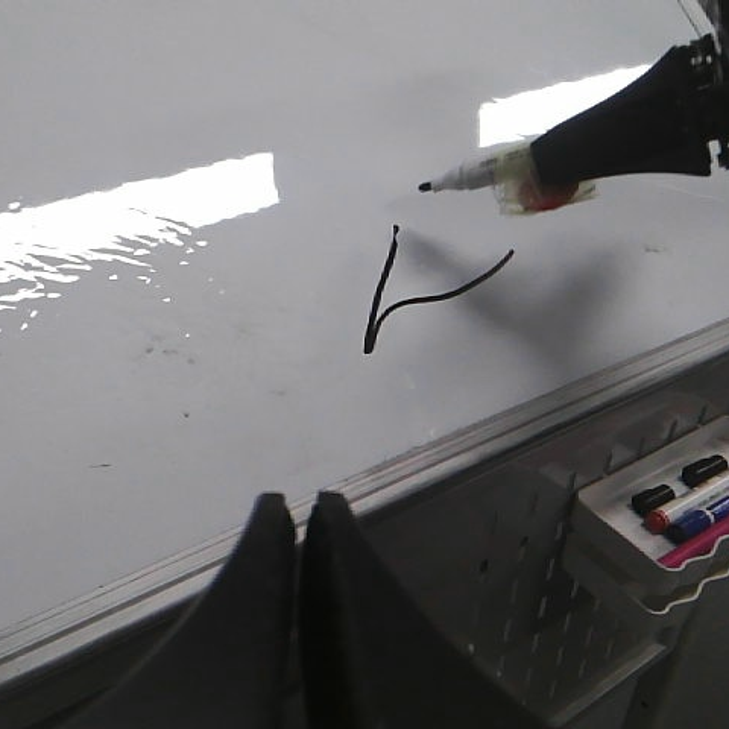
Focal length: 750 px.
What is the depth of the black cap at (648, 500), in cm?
58.9
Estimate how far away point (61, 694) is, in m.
0.293
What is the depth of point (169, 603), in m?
0.296
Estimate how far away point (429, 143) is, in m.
0.435
